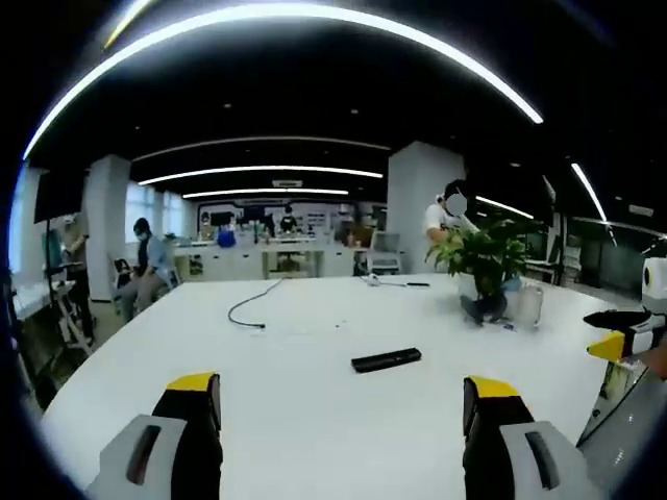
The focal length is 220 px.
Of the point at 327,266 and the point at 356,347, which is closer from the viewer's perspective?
the point at 356,347

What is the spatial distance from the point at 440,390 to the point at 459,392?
0.116 ft

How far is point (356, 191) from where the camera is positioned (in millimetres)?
4860

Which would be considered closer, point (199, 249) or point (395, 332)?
point (395, 332)

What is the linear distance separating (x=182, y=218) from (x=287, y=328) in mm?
5084

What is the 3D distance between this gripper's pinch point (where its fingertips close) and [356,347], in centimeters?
37.9

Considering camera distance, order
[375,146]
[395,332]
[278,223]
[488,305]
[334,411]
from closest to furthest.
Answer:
[334,411] → [395,332] → [488,305] → [375,146] → [278,223]

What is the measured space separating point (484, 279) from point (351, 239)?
2.499 metres

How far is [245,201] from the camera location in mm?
4493

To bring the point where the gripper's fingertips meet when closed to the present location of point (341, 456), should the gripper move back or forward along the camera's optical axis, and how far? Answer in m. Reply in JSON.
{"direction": "forward", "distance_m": 0.072}

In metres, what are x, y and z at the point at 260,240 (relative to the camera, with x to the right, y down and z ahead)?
(-1.391, -0.469, 3.413)

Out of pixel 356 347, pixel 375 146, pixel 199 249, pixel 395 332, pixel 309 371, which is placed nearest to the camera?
pixel 309 371

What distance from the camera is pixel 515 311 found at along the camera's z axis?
54.9cm

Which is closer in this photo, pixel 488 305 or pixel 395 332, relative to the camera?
pixel 395 332

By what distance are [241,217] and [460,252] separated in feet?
15.538

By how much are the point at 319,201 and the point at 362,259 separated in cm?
239.5

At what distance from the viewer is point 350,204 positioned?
188.26 inches

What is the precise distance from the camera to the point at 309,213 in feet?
15.269

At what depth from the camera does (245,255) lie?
250.8cm

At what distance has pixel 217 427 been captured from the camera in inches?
2.88

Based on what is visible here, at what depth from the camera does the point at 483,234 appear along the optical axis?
0.648 metres

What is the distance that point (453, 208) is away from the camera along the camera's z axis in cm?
144.3

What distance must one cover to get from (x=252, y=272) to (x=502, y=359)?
102.87 inches

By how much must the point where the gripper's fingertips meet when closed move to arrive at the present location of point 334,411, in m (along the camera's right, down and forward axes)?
(-0.013, 0.163, 0.155)

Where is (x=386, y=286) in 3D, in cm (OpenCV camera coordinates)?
(19.2, 8.5, 100.9)

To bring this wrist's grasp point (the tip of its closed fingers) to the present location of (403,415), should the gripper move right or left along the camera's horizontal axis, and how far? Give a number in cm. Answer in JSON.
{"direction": "right", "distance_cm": 9.1}

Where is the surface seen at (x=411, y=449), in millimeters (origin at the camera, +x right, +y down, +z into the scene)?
(85, 231, 201)
